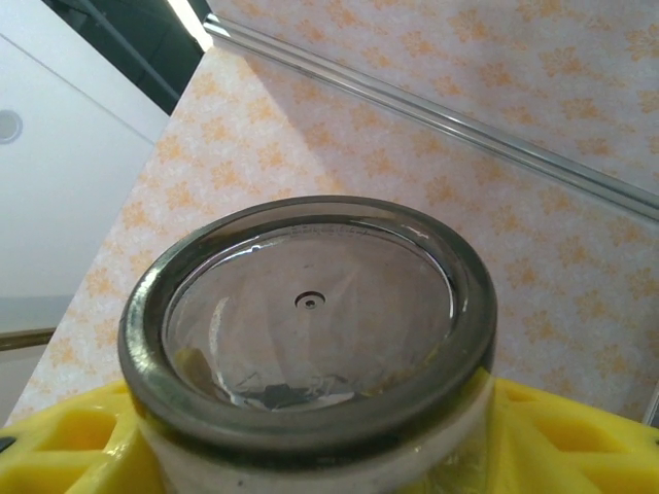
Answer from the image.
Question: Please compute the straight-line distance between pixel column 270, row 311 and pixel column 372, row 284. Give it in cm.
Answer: 2.0

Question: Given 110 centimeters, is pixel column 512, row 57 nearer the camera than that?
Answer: yes

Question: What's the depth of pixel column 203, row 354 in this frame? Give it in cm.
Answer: 6.6

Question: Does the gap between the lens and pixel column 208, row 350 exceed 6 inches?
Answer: no

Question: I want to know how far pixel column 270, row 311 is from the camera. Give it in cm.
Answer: 7.4

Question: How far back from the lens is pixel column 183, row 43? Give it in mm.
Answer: 2674

